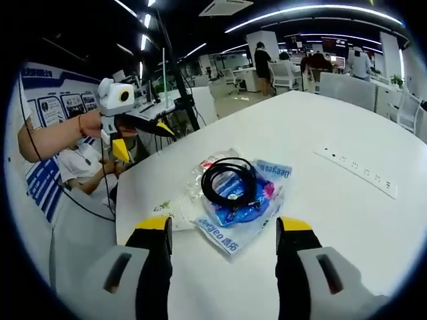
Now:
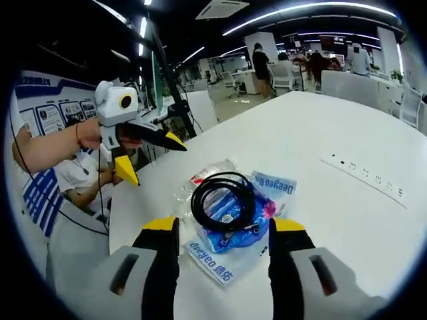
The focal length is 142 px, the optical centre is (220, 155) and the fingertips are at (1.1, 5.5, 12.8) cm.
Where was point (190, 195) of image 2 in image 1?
[200, 176]
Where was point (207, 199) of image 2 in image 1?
[215, 180]
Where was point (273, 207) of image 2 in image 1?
[272, 187]
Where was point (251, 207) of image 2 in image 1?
[253, 187]
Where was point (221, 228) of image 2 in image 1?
[227, 205]
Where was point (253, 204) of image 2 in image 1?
[254, 186]
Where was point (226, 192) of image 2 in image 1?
[232, 175]
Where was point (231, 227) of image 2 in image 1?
[236, 204]
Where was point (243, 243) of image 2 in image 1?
[246, 218]
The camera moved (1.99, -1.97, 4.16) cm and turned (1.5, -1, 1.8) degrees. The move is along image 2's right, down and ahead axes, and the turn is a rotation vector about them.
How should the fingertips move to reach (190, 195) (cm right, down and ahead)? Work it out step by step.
In image 1: (200, 176)
Lens distortion: too large to triangulate
Depth by eye ~ 25.6 cm
Right of the camera ~ -5.7 cm
Down from the camera ~ 7.5 cm
Offset = (right, down, depth) - fingertips = (-5.7, 7.5, 25.6) - (1.1, 5.5, 12.8) = (-6.8, 2.0, 12.8) cm
Between the fingers? no
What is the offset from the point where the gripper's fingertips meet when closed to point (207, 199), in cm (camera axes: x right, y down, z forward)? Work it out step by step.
In image 1: (215, 180)
Lens distortion: too large to triangulate
Depth by eye ~ 26.0 cm
Right of the camera ~ -2.6 cm
Down from the camera ~ 8.3 cm
Offset = (right, down, depth) - fingertips = (-2.6, 8.3, 26.0) - (1.1, 5.5, 12.8) = (-3.7, 2.8, 13.2) cm
Between the fingers? no
